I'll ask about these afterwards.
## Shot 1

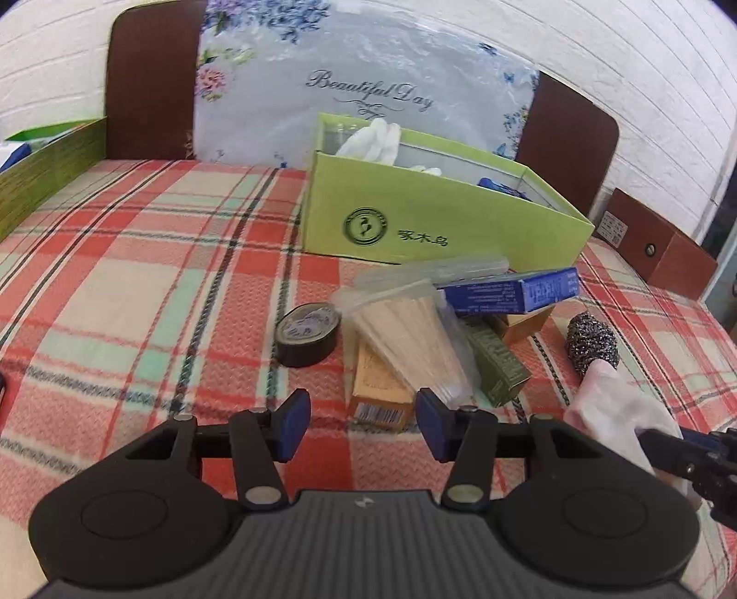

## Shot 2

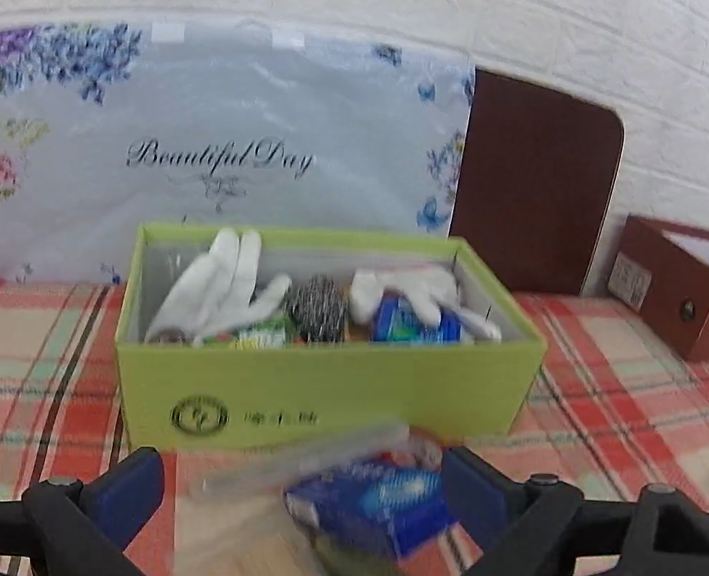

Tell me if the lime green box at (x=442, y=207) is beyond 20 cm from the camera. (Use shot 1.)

Yes.

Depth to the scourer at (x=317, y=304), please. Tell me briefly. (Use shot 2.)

Depth: 36.2 cm.

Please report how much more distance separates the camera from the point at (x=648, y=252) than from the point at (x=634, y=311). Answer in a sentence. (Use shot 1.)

My estimate is 7.1 cm.

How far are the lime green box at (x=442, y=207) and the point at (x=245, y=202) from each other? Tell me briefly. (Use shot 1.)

About 20.1 cm apart.

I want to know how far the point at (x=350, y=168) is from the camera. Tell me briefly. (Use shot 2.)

Roughly 50.8 cm from the viewpoint.

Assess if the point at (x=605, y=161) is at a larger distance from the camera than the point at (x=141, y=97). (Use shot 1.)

Yes.

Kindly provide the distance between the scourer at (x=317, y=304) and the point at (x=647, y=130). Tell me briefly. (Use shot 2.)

Just about 50.7 cm.

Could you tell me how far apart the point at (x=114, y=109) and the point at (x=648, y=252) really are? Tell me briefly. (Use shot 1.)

Somewhere around 90.3 cm.

